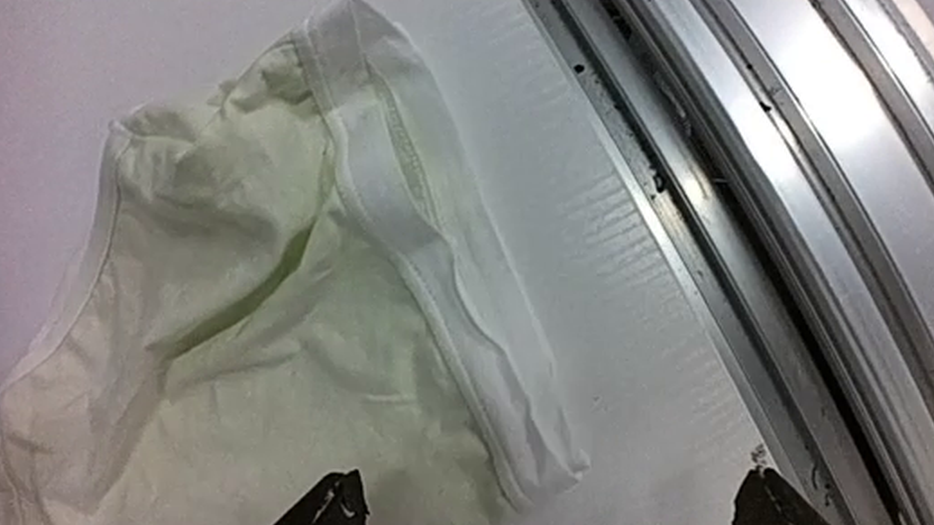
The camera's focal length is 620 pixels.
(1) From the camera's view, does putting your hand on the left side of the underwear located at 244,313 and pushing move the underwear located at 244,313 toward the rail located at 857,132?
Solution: yes
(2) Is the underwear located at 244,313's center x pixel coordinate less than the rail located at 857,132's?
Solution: yes
